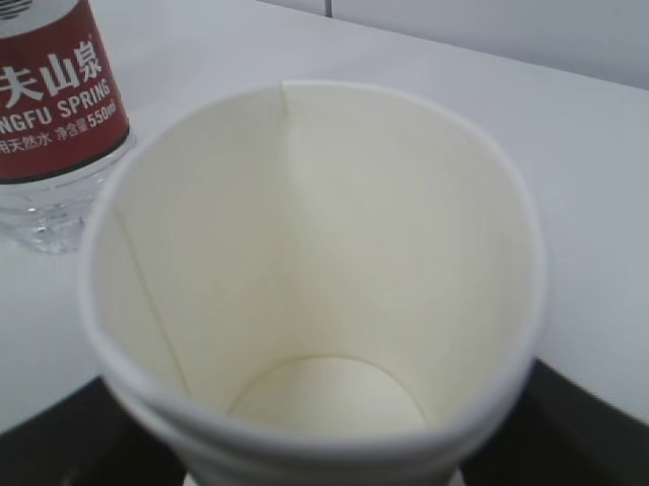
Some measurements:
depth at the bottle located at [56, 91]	16.8 cm
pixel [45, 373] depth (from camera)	15.8 cm
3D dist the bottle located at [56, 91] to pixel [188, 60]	21.5 cm
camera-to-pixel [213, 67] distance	35.5 cm
